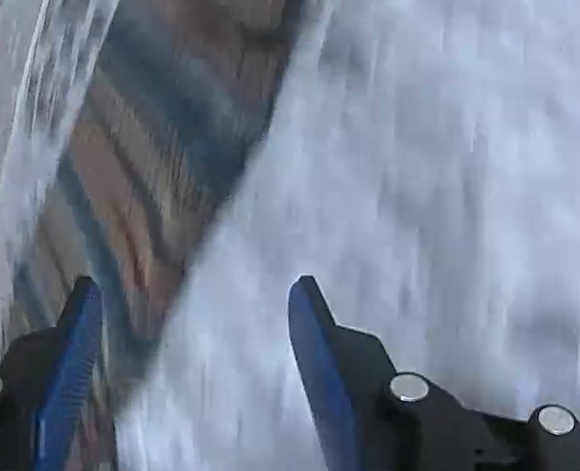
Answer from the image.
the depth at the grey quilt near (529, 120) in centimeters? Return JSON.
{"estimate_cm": 14.7}
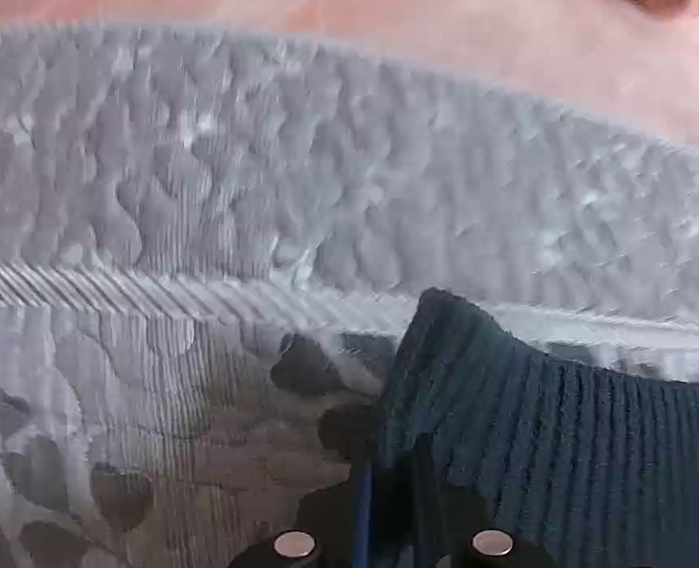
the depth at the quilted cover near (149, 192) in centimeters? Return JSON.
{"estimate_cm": 18.2}
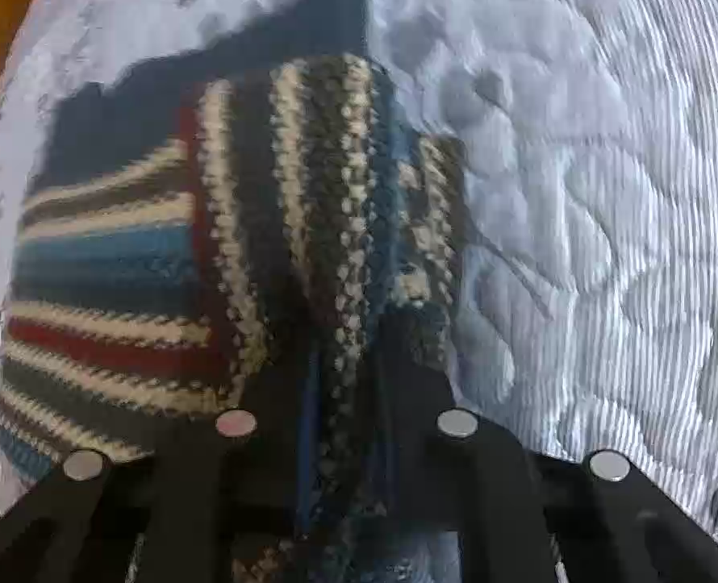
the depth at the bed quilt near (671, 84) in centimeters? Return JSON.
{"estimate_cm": 9.9}
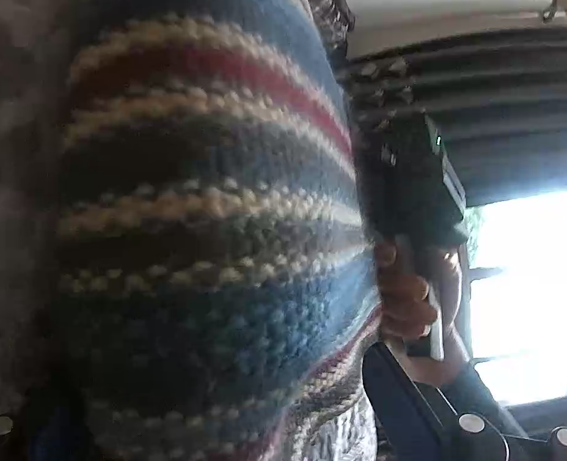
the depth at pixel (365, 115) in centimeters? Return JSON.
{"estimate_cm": 239.5}
